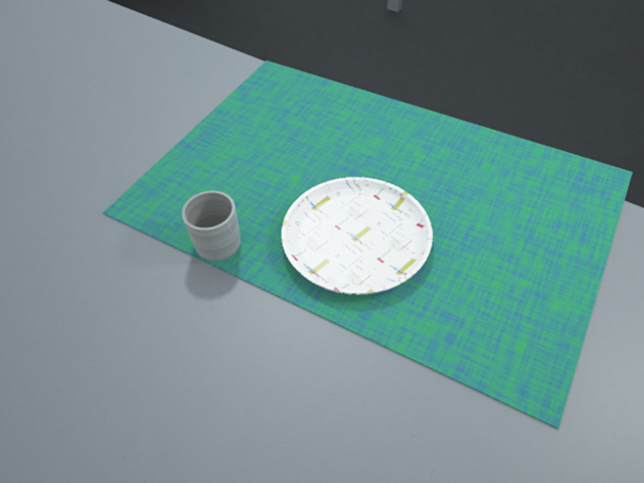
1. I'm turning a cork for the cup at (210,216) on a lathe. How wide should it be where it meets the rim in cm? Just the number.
5
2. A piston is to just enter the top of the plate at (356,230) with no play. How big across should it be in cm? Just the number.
14
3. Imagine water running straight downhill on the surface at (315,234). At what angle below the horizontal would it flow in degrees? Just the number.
0
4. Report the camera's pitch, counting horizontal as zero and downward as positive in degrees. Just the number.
51
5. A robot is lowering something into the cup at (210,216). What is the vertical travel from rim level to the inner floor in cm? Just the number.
4
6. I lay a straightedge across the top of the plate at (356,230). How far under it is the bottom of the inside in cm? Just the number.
1
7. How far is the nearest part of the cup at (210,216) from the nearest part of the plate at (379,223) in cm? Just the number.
4
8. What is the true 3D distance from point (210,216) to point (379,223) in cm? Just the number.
17
